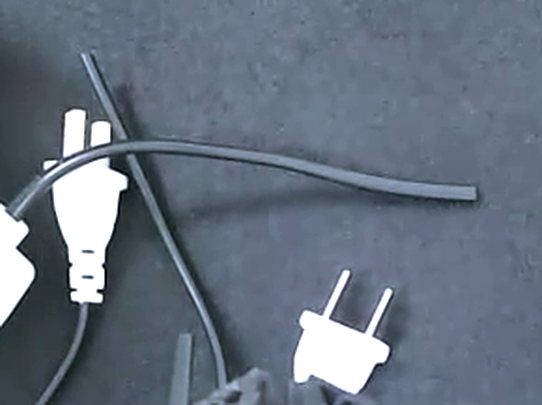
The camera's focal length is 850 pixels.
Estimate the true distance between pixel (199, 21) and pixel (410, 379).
Pixel (410, 379) lies at a distance from pixel (199, 21) of about 128 millimeters.
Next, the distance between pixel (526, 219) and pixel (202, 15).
distance from pixel (526, 219) to pixel (202, 15) is roughly 117 millimeters
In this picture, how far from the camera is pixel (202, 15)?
Pixel (202, 15) appears at a camera distance of 270 millimeters.
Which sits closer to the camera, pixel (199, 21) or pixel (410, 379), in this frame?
Looking at pixel (199, 21) and pixel (410, 379), what sits nearer the lens is pixel (410, 379).
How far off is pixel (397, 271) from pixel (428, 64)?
Pixel (397, 271) lies at a distance from pixel (428, 64) of about 64 millimeters.
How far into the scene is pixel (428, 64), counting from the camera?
The z-distance from the camera to pixel (428, 64) is 251 millimeters.
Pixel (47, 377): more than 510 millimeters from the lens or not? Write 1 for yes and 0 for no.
0
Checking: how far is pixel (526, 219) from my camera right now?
The camera sees pixel (526, 219) at a depth of 229 millimeters.
